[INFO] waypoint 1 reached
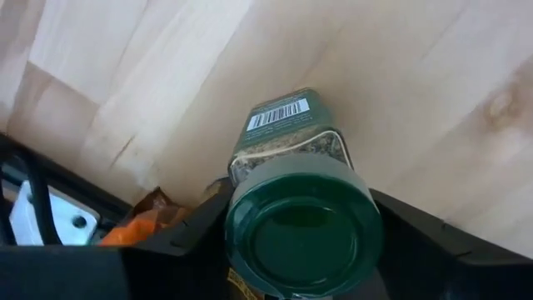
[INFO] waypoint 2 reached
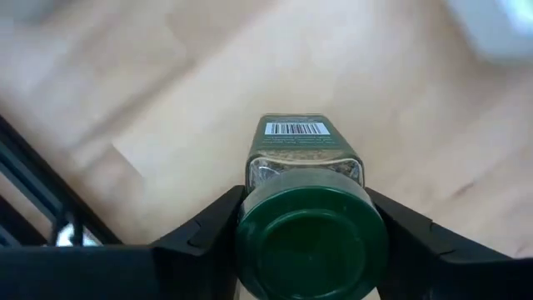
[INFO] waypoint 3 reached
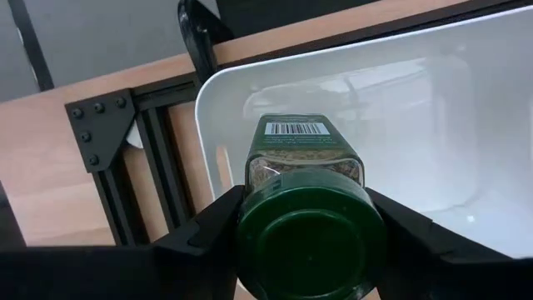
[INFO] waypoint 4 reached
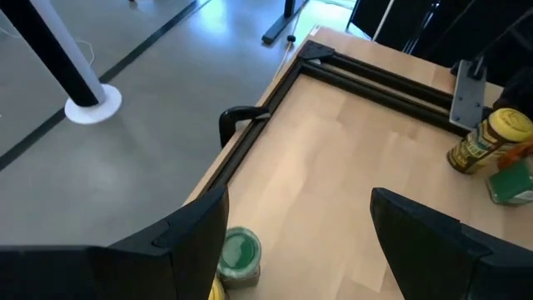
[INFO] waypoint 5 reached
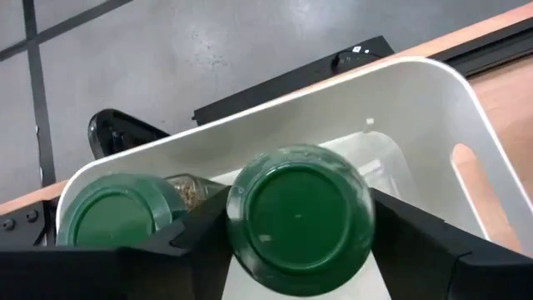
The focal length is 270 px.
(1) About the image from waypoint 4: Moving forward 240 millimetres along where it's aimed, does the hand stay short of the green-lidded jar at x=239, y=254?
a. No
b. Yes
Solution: a.
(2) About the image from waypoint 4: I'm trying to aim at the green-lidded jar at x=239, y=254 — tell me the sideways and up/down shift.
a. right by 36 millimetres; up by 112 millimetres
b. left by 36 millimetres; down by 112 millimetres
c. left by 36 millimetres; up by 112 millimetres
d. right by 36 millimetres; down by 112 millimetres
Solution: b.
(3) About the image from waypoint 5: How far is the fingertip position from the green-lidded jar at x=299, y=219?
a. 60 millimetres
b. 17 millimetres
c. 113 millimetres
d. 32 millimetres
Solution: d.
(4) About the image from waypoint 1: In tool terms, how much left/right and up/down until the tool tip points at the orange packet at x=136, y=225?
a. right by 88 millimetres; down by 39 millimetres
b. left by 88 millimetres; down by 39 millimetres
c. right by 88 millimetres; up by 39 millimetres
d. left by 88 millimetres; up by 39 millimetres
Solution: b.
